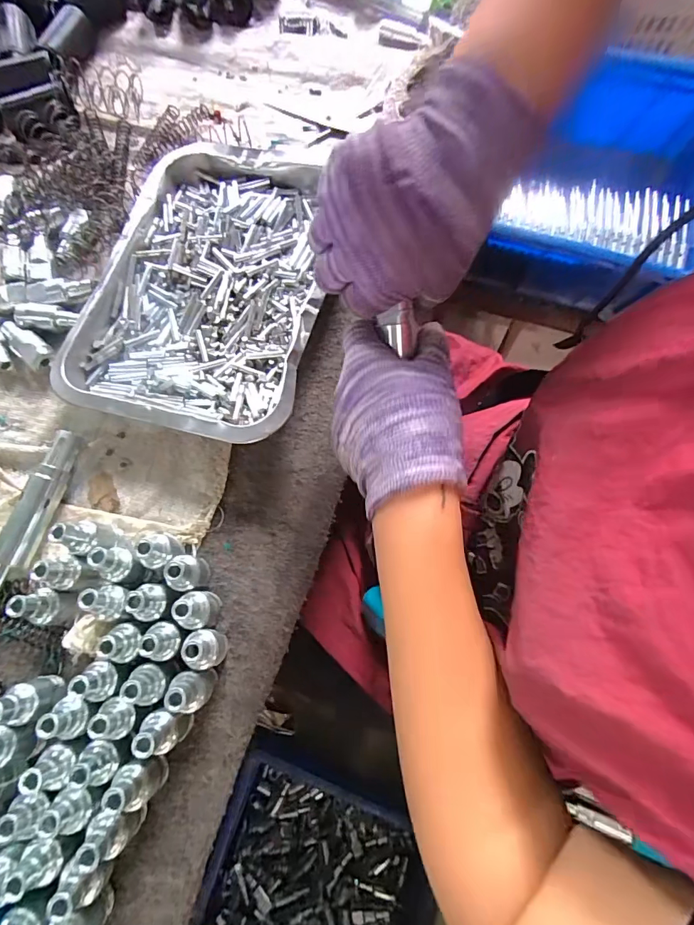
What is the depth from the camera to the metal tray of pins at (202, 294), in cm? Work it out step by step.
Opposite edges: (231, 145), (159, 427)
Actual span parallel to the image plane ≈ 22.9 cm
Span in pixels = sqrt((231 - 159)^2 + (427 - 145)^2) = 291 px
Focal length ≈ 440 px
Distance from the camera = focal length * actual span / span in pixels = 440 * 22.9 / 291 = 34.6 cm
